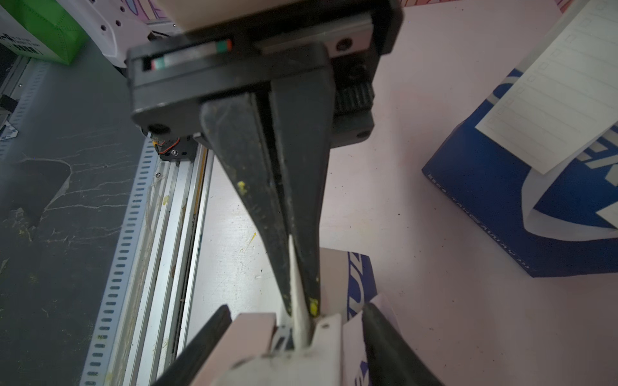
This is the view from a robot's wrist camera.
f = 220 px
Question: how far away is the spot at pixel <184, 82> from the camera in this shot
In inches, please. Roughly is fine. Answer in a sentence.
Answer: Looking through the camera, the spot at pixel <184, 82> is about 3 inches away.

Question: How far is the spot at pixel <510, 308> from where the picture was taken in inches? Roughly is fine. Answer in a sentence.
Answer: The distance between the lens and the spot at pixel <510, 308> is 12 inches.

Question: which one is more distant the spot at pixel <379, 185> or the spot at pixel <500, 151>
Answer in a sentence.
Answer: In this photo, of the spot at pixel <379, 185> and the spot at pixel <500, 151>, the more distant one is the spot at pixel <379, 185>.

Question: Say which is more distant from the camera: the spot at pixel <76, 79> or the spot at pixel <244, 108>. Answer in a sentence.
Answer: Between the spot at pixel <76, 79> and the spot at pixel <244, 108>, the greater distance from the camera belongs to the spot at pixel <76, 79>.

